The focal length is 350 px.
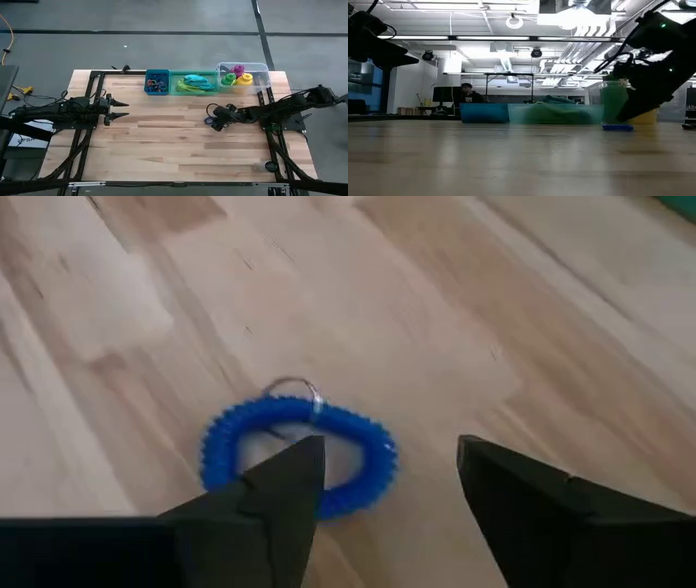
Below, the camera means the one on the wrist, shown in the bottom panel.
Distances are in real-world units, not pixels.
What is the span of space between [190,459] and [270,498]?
9.4 cm

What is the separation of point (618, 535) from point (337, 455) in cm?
9.4

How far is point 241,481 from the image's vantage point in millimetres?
73

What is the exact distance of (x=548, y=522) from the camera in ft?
0.221

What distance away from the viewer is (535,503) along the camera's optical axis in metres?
0.071

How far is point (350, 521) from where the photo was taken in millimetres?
130

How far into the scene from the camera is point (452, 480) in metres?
0.130

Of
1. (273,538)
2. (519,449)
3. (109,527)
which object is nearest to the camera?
(109,527)

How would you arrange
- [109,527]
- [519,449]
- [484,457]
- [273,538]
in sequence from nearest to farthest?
[109,527] < [273,538] < [484,457] < [519,449]

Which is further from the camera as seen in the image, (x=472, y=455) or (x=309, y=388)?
(x=309, y=388)

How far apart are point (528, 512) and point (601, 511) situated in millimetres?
15

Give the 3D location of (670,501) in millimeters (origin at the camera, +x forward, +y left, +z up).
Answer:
(114, -102, -35)

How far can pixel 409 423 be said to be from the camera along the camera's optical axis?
135mm

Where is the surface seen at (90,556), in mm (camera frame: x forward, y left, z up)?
(36, 27, -16)

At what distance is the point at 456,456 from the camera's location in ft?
0.427

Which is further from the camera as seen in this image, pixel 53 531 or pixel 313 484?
pixel 313 484

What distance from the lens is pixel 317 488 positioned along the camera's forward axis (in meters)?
0.097

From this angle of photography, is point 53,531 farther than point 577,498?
No

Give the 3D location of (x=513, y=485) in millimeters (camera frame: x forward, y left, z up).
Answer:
(78, -35, -20)

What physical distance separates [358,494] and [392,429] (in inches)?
1.16

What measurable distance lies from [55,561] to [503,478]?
8.0 cm

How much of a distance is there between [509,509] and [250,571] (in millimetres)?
57

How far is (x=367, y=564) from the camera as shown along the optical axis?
0.124 m
